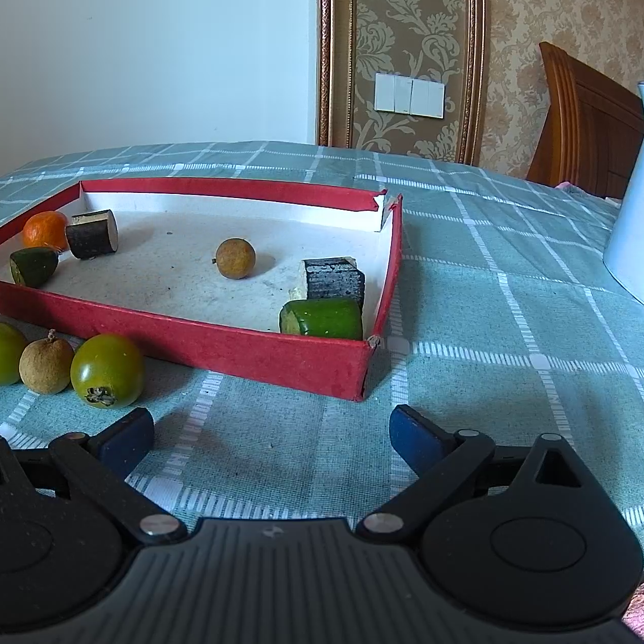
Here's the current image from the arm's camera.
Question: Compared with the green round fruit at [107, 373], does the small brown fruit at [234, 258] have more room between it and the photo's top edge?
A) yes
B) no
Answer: B) no

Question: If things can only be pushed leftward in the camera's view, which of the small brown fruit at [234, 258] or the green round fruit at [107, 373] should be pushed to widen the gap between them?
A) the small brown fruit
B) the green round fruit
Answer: B) the green round fruit

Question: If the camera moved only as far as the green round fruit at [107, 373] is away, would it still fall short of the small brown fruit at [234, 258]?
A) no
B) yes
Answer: B) yes

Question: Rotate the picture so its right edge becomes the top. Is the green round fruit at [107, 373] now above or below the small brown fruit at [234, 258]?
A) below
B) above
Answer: A) below

